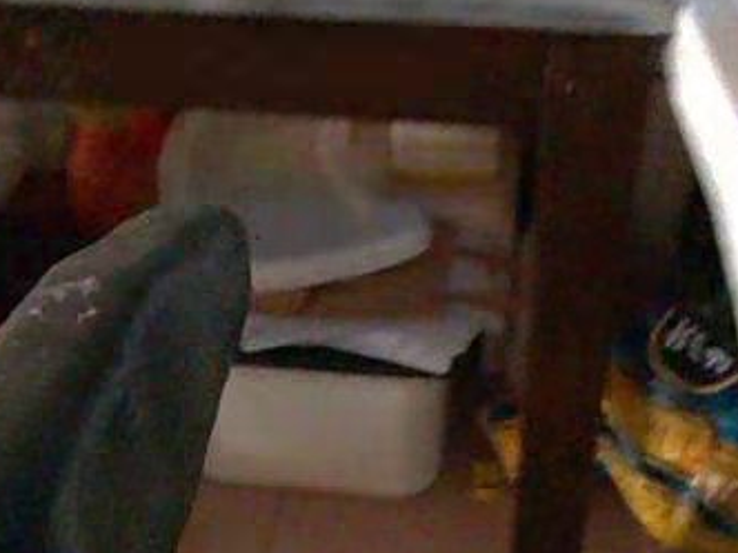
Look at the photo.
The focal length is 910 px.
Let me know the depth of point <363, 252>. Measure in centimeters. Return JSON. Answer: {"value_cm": 96.6}
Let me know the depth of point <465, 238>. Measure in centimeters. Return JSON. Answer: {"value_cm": 101.1}
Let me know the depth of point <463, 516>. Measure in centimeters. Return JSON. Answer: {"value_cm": 102.8}
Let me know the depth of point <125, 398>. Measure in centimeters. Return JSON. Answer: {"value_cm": 7.1}
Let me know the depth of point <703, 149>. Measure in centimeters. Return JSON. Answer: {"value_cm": 37.0}
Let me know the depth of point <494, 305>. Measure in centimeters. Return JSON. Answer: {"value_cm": 93.8}
